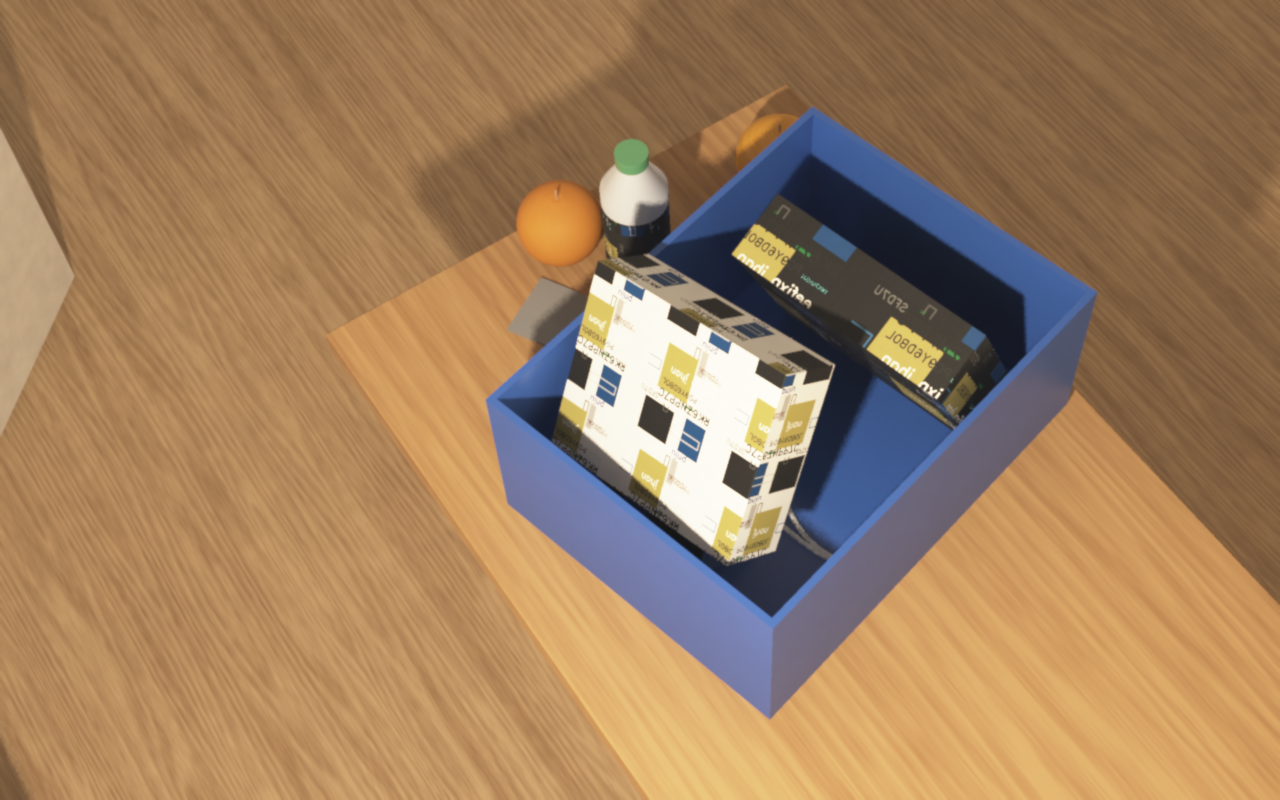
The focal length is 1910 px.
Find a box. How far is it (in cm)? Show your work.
Location: (690, 406)
Edges: (576, 344), (798, 476)
Size in the image = √((798 − 576)² + (476 − 344)²) = 258 px
Actual size ≈ 21.3 cm
Depth = focal length × actual size / size in the image = 1910 × 21.3 / 258 = 157.7 cm
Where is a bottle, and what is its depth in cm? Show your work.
Location: (634, 202)
Edges: (601, 200), (668, 194)
Size in the image = √((668 − 601)² + (200 − 194)²) = 67 px
Actual size ≈ 5.9 cm
Depth = focal length × actual size / size in the image = 1910 × 5.9 / 67 = 168.2 cm
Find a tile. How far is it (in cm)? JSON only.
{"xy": [547, 312], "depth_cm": 176.0}
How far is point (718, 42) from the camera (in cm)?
284.0
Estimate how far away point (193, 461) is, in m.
2.493
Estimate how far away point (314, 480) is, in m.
2.469
